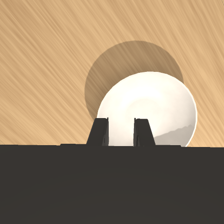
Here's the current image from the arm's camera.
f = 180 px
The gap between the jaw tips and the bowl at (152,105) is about 238 mm.
